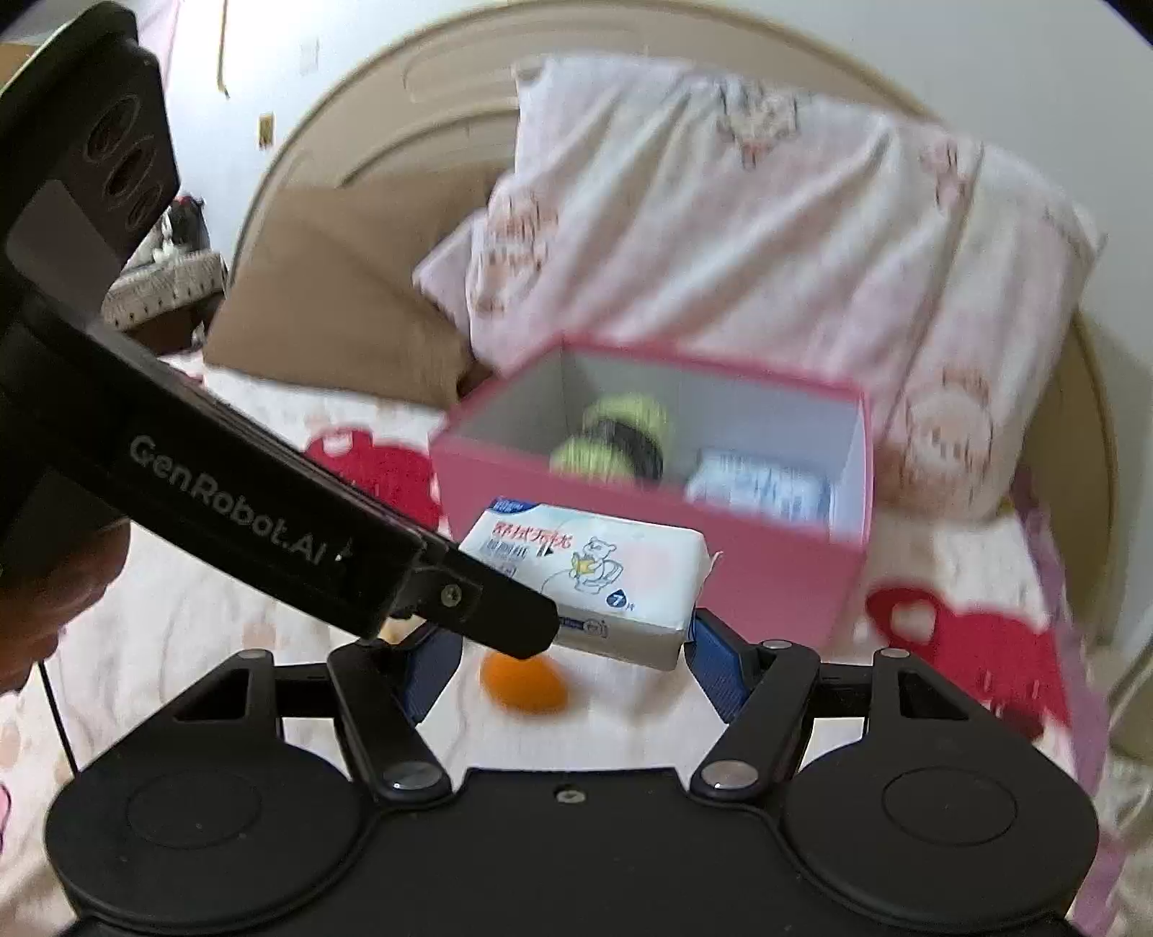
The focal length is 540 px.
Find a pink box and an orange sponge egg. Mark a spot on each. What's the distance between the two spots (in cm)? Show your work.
Pink box: at (779, 570), depth: about 29.0 cm
Orange sponge egg: at (523, 682), depth: about 29.4 cm
Offset across the image: about 15.7 cm
Depth offset = 29.4 - 29.0 = 0.4 cm
Total distance = sqrt(offset across the image^2 + depth offset^2) = sqrt(15.7^2 + 0.4^2) = 15.7 cm
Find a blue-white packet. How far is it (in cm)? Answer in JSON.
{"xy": [764, 491], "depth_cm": 43.5}
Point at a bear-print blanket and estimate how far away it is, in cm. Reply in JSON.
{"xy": [959, 635], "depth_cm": 31.7}
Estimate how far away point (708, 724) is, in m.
0.291
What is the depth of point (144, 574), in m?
0.363
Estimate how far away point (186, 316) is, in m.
1.144
